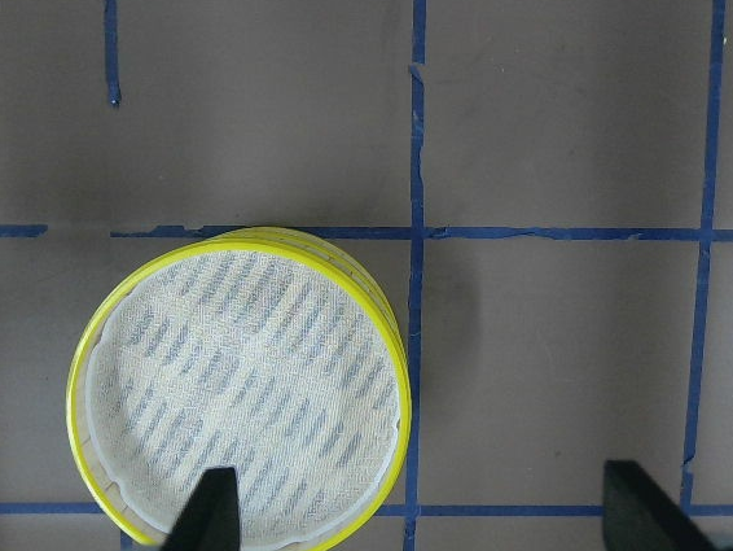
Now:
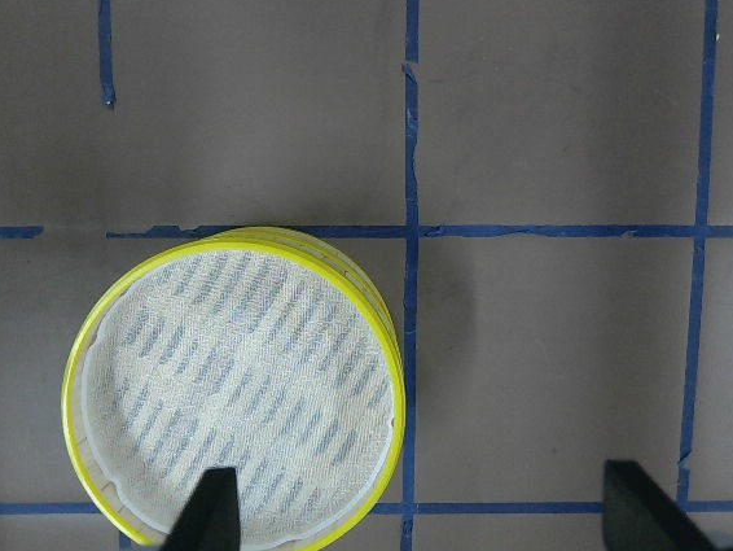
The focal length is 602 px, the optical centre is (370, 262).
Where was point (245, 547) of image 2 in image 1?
[248, 549]
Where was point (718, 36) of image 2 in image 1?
[725, 40]
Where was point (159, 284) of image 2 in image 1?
[165, 284]
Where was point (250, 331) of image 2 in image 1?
[255, 332]
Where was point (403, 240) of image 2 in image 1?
[408, 242]
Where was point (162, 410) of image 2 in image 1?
[166, 410]
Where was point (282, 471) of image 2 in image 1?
[287, 472]
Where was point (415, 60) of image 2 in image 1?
[421, 61]
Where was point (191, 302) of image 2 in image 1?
[196, 302]
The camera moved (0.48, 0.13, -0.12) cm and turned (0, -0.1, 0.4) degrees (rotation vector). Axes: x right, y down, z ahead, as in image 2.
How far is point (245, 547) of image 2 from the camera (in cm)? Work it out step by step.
Match in image 1: (248, 549)
Lens distortion: small
With the camera's turn undone = (248, 549) rotated by (0, 0.1, -0.4) degrees = (251, 550)
Shift in x = 251 - 245 = 6 px, too small to triangulate
Depth ≈ 41.8 cm
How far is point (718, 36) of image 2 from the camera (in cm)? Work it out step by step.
Match in image 1: (725, 40)
Lens distortion: small
With the camera's turn undone = (725, 40) rotated by (0, 0.1, -0.4) degrees = (725, 37)
Shift in x = 725 - 718 = 7 px, too small to triangulate
Depth ≈ 47.2 cm
